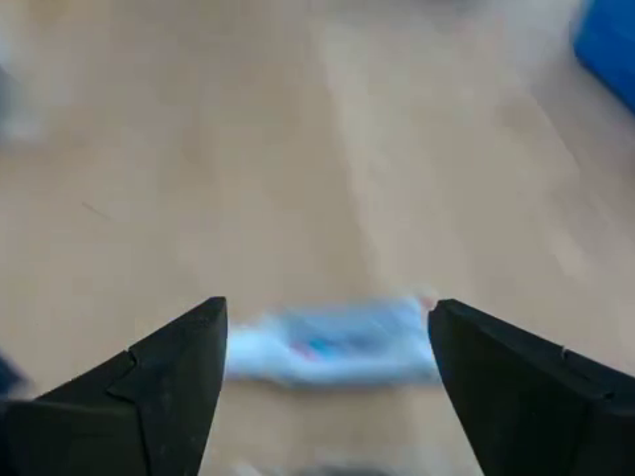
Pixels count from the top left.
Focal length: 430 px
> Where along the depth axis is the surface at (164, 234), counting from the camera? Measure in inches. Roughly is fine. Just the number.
8
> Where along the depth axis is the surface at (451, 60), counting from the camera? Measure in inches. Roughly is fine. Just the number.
12
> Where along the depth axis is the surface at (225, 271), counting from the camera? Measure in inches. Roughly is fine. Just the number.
7
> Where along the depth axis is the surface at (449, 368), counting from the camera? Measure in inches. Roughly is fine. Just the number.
4
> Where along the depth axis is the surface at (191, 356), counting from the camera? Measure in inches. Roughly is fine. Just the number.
3
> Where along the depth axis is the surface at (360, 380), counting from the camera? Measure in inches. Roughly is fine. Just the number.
6
